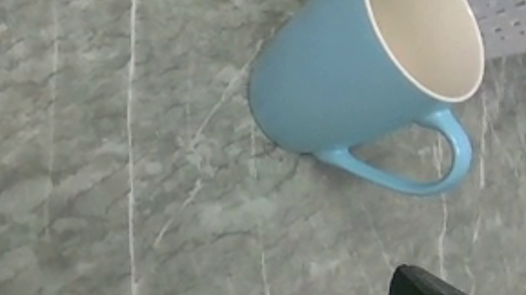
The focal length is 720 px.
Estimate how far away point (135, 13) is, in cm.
37.1
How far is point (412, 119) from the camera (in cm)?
33.6
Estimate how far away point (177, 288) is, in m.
0.34
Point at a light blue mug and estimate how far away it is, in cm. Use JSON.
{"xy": [350, 71], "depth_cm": 32.5}
